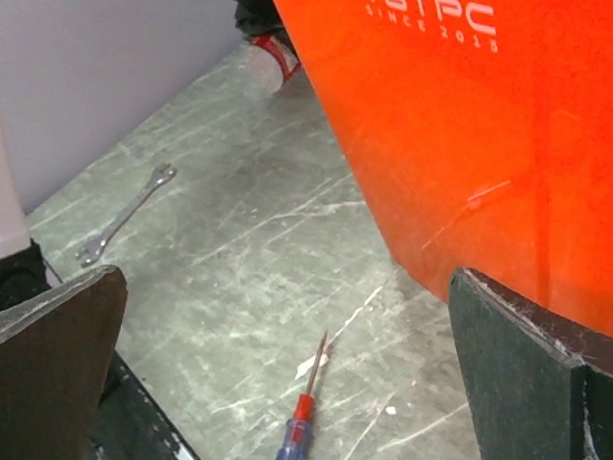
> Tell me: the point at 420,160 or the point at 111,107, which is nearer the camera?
the point at 420,160
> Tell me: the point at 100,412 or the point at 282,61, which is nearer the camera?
the point at 100,412
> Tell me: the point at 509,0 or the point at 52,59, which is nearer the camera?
the point at 509,0
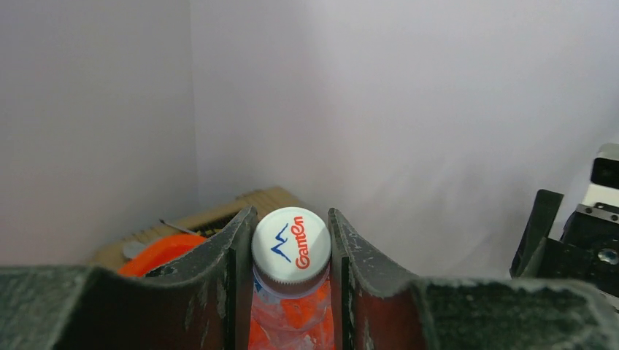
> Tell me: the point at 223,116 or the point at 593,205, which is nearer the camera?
the point at 593,205
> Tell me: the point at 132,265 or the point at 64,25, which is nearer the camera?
the point at 132,265
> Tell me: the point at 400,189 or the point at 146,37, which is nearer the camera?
the point at 146,37
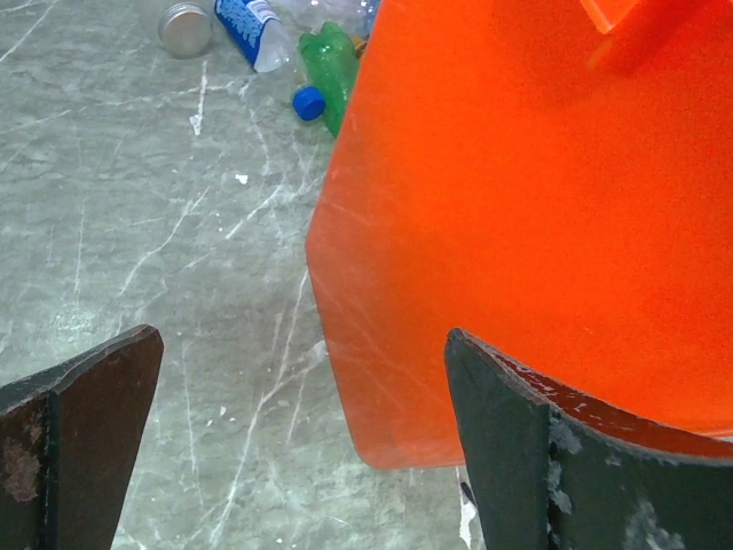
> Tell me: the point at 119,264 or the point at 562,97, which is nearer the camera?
the point at 562,97
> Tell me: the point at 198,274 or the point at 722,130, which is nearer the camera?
the point at 722,130
